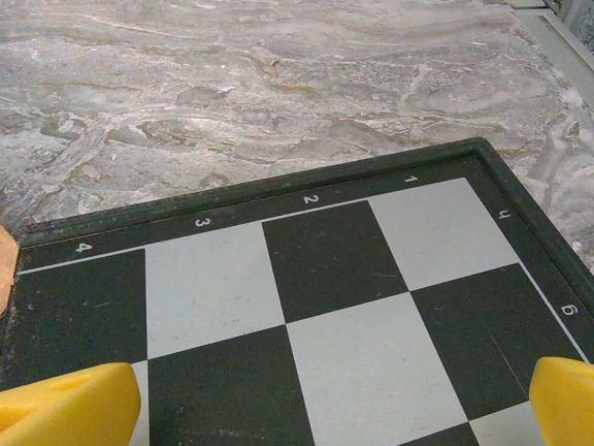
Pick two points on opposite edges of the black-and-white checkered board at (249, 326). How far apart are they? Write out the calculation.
Physical size ≈ 16.6 cm
Opposite edges: (9, 326), (565, 326)
Size in the image = 565 − 9 = 556 px
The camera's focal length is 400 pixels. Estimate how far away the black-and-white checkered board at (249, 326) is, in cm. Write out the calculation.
Distance = focal length × physical size ÷ size in the image = 400 × 16.6 ÷ 556 = 11.9 cm
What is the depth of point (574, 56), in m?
0.309
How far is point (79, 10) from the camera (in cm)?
32.2
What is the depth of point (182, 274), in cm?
12.9
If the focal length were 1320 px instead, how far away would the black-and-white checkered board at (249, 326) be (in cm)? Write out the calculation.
Distance = focal length × physical size ÷ size in the image = 1320 × 16.6 ÷ 556 = 39.4 cm
